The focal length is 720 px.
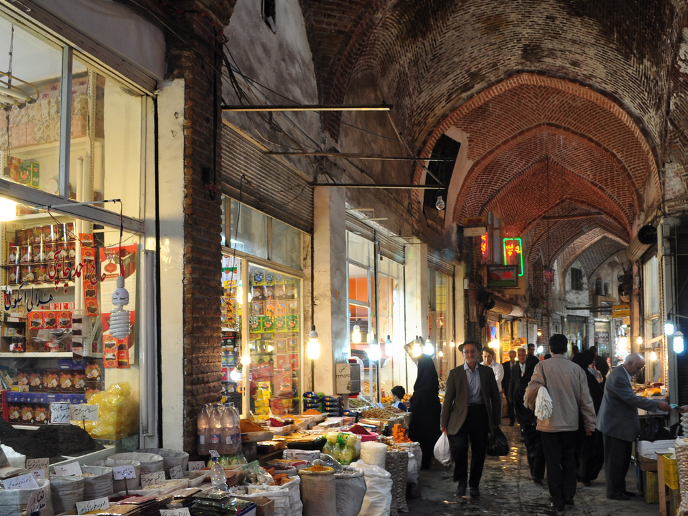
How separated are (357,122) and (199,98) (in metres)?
5.52

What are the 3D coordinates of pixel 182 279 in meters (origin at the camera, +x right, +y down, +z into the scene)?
(-1.35, 0.19, 6.26)

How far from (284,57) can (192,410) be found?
469 centimetres

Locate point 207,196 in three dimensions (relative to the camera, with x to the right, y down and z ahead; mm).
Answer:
(-1197, -541, 6636)

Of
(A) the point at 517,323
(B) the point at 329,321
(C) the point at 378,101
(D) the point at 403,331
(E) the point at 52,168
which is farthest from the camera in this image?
(A) the point at 517,323

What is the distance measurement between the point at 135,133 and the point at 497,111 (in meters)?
12.8

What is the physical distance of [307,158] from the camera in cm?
985

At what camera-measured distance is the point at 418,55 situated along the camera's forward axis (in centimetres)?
1369

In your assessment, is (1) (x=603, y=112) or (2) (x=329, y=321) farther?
(1) (x=603, y=112)

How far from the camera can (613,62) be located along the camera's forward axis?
13747 mm

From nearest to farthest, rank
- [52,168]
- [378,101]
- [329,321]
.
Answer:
[52,168] < [329,321] < [378,101]

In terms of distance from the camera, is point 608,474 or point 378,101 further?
point 378,101

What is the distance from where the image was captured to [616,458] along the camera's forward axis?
7.97m

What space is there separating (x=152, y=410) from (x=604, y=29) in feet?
35.7

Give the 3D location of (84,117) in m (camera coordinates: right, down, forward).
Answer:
(-1.97, -1.07, 5.83)

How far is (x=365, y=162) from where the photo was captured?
12568 mm

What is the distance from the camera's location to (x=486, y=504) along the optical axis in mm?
7814

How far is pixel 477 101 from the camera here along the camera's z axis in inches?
625

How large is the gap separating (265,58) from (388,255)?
7.20m

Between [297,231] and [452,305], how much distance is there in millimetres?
11326

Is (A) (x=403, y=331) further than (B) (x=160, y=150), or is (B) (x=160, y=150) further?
(A) (x=403, y=331)

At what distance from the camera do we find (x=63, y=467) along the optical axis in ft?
15.7

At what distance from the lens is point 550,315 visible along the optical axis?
34998mm
